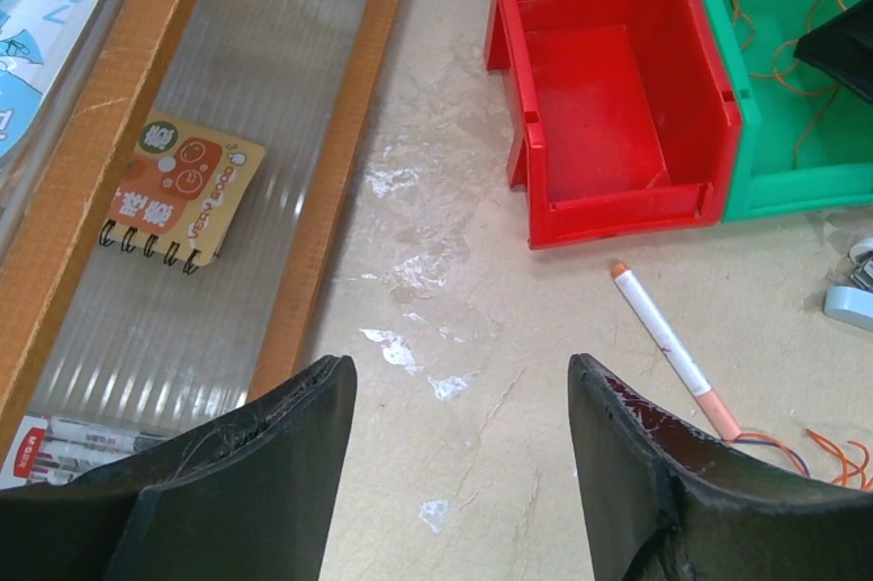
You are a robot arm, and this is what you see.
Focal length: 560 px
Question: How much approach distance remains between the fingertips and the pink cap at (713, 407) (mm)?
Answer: 84

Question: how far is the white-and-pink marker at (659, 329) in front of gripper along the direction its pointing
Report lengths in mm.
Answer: 125

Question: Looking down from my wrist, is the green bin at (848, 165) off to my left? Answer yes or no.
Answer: no

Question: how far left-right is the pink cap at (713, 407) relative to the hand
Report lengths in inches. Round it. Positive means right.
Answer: 6

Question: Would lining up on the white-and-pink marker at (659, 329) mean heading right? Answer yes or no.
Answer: yes

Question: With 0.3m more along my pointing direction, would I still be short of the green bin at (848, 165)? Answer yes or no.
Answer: no

